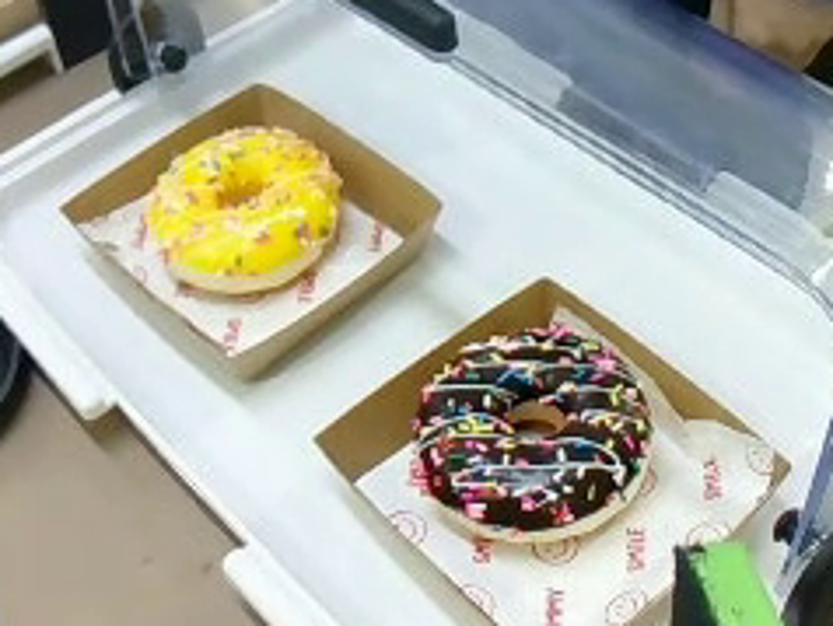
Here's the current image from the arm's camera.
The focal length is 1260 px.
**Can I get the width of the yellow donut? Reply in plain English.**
That'd be about 9.2 centimetres.

